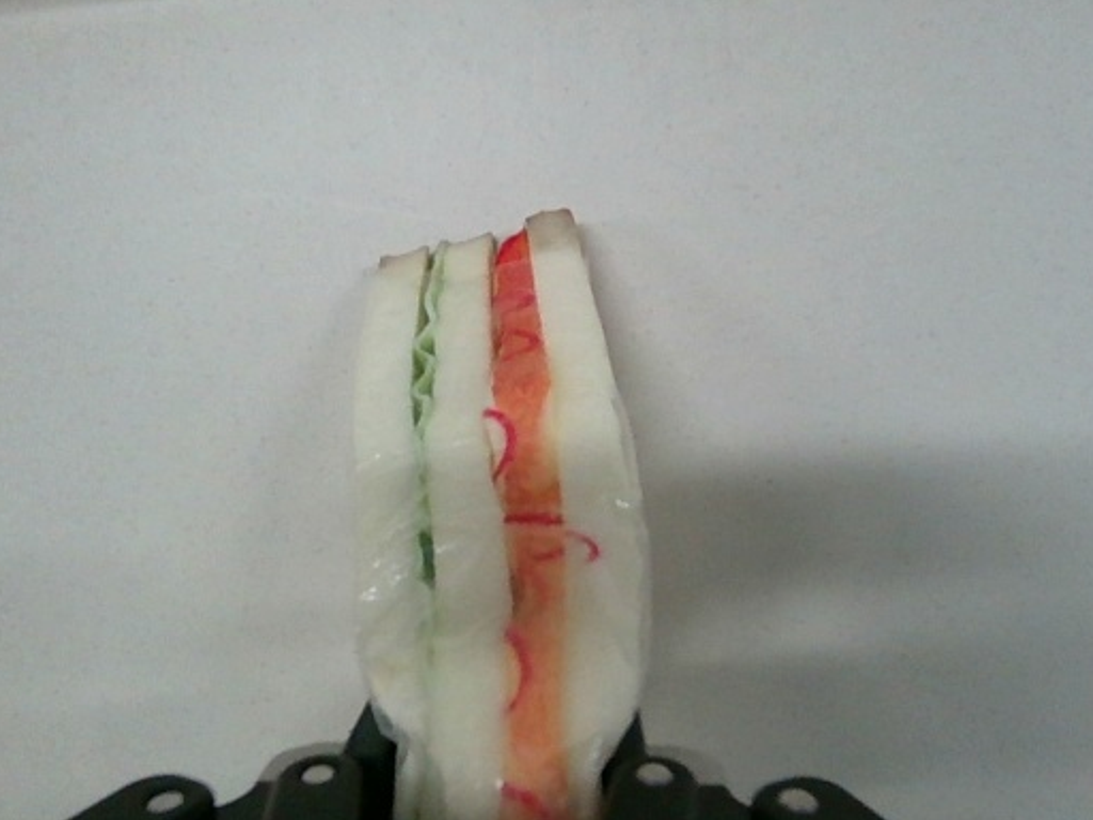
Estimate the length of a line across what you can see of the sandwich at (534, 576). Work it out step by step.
Real size: about 4.5 cm
Opposite edges: (360, 580), (650, 574)
Size in the image = sqrt((650 - 360)^2 + (580 - 574)^2) = 290 px
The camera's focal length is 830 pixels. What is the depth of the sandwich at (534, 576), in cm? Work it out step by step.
Depth = focal length * real size / size in the image = 830 * 4.5 / 290 = 12.9 cm
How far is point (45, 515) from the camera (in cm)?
20.5
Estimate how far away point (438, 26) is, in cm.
19.1
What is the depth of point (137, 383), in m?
0.201
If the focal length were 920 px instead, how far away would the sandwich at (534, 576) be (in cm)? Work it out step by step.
Depth = focal length * real size / size in the image = 920 * 4.5 / 290 = 14.3 cm
